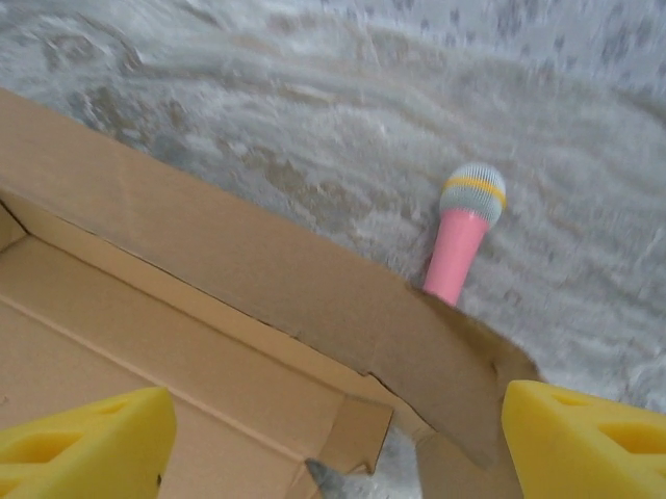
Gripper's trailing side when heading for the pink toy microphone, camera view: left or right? left
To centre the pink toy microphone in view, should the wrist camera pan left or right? right
